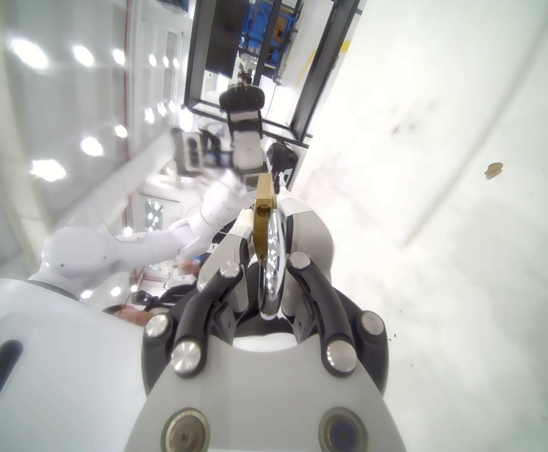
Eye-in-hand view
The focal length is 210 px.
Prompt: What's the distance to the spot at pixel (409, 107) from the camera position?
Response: Depth: 246 mm.

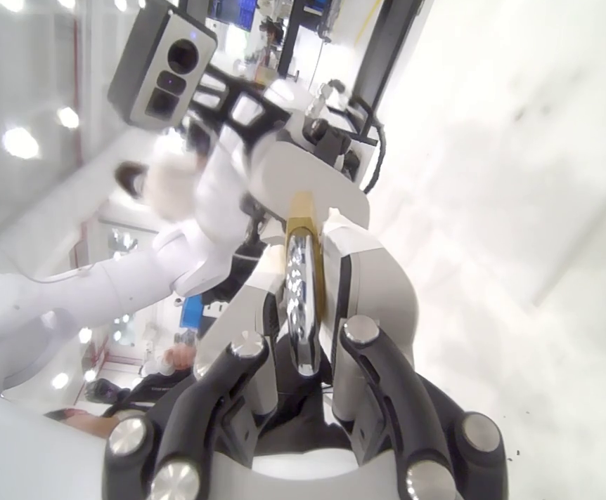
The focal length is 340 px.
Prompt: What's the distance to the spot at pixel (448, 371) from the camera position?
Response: Depth: 284 mm.

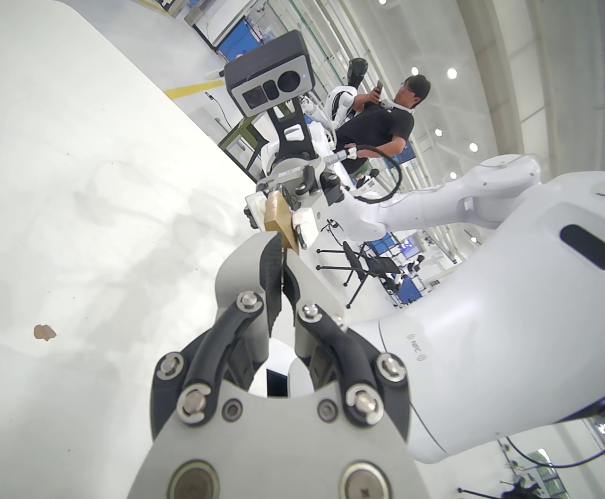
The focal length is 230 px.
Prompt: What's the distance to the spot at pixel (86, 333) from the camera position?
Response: Depth: 173 mm.

